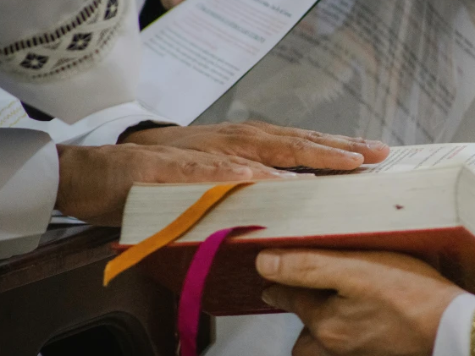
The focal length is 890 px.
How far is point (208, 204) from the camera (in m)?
0.56
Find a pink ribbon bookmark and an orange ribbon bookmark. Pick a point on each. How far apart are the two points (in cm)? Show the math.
Pink ribbon bookmark: pixel (196, 293), depth ≈ 56.5 cm
Orange ribbon bookmark: pixel (168, 231), depth ≈ 56.0 cm
Offset in the image plane ≈ 4.4 cm
Depth offset = 56.5 - 56.0 = 0.5 cm
Distance = √(offset in the image plane² + depth offset²) = √(4.4² + 0.5²) = 4.4 cm
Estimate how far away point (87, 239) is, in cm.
72.7
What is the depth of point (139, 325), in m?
0.80
